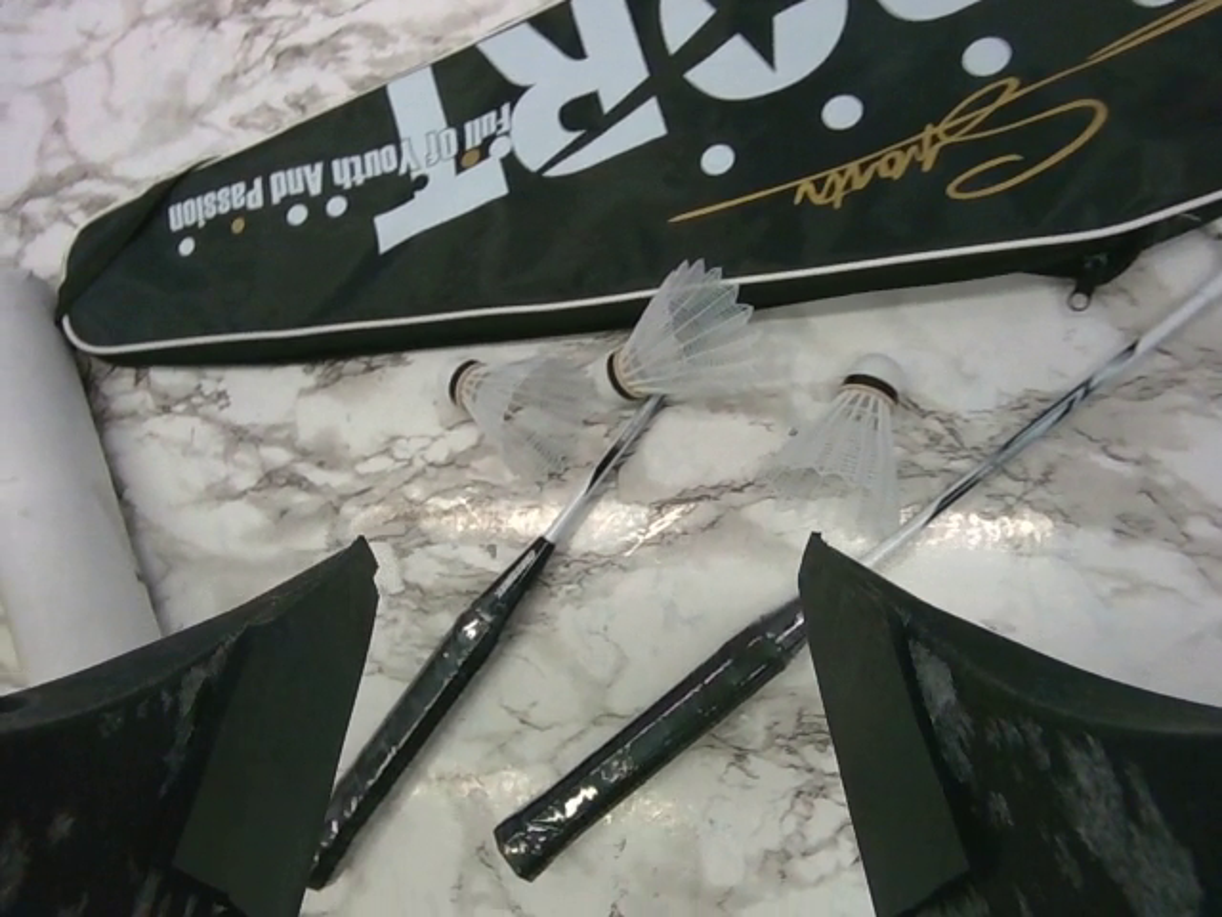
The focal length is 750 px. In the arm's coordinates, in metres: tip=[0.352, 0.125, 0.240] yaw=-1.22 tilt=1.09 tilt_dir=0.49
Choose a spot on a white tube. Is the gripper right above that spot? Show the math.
White tube: pixel (73, 597)
Going straight down, the gripper lands at: (723, 590)
Error right in the picture ≈ -0.333 m
Error up in the picture ≈ 0.001 m
Picture right, in the arm's axes = (cos(yaw), sin(yaw)) = (cos(-1.22), sin(-1.22)) = (0.344, -0.939)
Picture up, in the arm's axes = (-sin(yaw), cos(yaw)) = (0.939, 0.344)
Move = error right × picture right + error up × picture up = -0.333 × (0.344, -0.939) + 0.001 × (0.939, 0.344) = (-0.114, 0.313) m
Goal = tip + move = (0.352, 0.125) + (-0.114, 0.313) = (0.238, 0.438) m
Length of the move = √((-0.114)² + 0.313²) = 0.333 m
Lined up (within 0.02 m)? 0.333 ≥ 0.02, so no
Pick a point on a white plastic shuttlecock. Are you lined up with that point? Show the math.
White plastic shuttlecock: pixel (690, 344)
Going straight down, the gripper lands at: (723, 590)
Error right in the picture ≈ -0.004 m
Error up in the picture ≈ 0.104 m
Picture right, in the arm's axes = (cos(yaw), sin(yaw)) = (cos(-1.22), sin(-1.22)) = (0.344, -0.939)
Picture up, in the arm's axes = (-sin(yaw), cos(yaw)) = (0.939, 0.344)
Move = error right × picture right + error up × picture up = -0.004 × (0.344, -0.939) + 0.104 × (0.939, 0.344) = (0.096, 0.040) m
Goal = tip + move = (0.352, 0.125) + (0.096, 0.040) = (0.448, 0.165) m
Length of the move = √(0.096² + 0.040²) = 0.104 m
Lined up (within 0.02 m)? 0.104 ≥ 0.02, so no
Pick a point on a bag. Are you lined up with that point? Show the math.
Bag: pixel (825, 148)
Going straight down, the gripper lands at: (723, 590)
Error right in the picture ≈ 0.061 m
Error up in the picture ≈ 0.207 m
Picture right, in the arm's axes = (cos(yaw), sin(yaw)) = (cos(-1.22), sin(-1.22)) = (0.344, -0.939)
Picture up, in the arm's axes = (-sin(yaw), cos(yaw)) = (0.939, 0.344)
Move = error right × picture right + error up × picture up = 0.061 × (0.344, -0.939) + 0.207 × (0.939, 0.344) = (0.215, 0.014) m
Goal = tip + move = (0.352, 0.125) + (0.215, 0.014) = (0.567, 0.139) m
Length of the move = √(0.215² + 0.014²) = 0.215 m
Lined up (within 0.02 m)? 0.215 ≥ 0.02, so no
